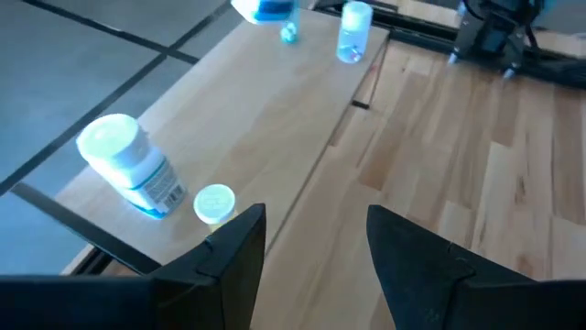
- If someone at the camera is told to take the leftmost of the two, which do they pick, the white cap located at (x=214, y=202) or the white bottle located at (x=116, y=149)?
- the white bottle
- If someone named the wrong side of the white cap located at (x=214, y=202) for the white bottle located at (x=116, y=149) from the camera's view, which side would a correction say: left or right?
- left
